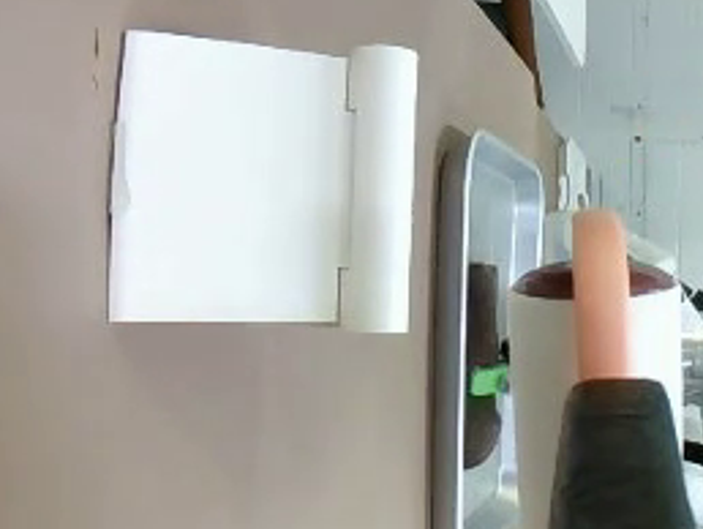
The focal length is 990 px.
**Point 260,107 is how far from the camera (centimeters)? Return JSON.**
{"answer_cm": 36.1}

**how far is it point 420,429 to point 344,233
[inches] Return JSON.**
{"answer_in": 15.1}

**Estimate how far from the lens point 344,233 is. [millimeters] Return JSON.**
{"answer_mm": 369}

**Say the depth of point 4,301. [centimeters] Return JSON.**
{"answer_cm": 28.9}

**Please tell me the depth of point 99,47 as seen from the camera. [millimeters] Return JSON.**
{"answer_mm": 333}

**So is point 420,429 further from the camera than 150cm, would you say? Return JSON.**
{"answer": false}

